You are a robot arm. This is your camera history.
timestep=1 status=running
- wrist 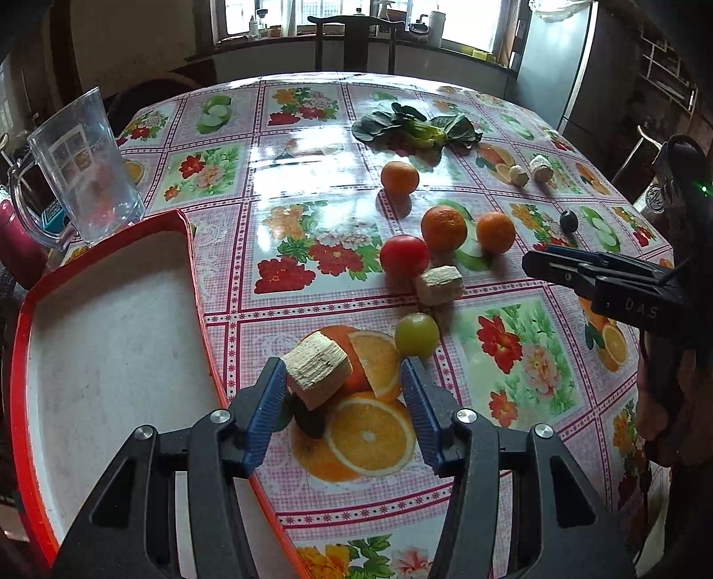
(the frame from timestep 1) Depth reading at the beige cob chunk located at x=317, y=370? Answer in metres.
0.123
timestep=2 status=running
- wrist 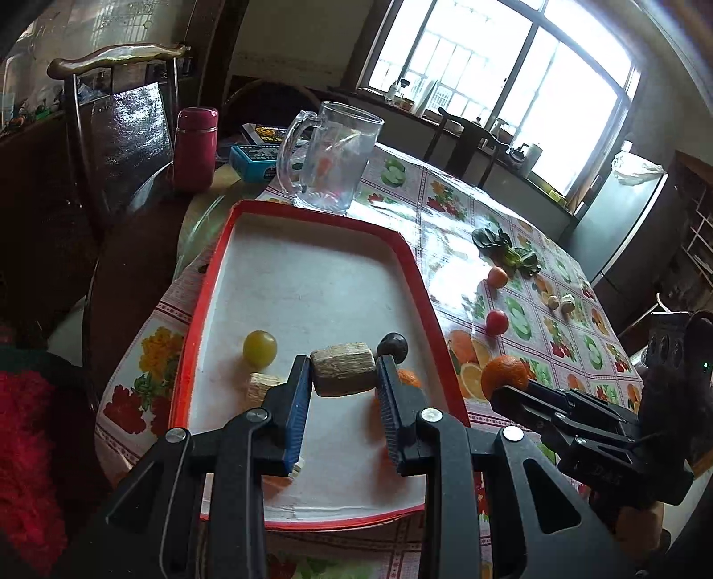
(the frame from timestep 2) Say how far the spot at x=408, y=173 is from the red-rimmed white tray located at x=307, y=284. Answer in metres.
0.372
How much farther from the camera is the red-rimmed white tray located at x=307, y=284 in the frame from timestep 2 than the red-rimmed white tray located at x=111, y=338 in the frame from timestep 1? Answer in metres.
0.123
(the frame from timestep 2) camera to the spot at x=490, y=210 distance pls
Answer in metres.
0.552
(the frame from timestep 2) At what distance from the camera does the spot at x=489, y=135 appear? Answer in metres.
1.220
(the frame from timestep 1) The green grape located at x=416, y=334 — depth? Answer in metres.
0.142
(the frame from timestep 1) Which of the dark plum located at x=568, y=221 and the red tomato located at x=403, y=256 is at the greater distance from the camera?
dark plum
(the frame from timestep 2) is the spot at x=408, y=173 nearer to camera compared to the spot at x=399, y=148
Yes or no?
yes
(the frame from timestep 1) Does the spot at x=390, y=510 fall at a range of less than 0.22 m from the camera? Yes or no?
yes
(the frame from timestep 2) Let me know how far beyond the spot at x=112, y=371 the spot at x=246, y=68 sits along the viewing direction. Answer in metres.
1.054
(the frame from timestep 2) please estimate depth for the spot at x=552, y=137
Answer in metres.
1.240
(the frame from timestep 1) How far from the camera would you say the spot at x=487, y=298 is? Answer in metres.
0.182
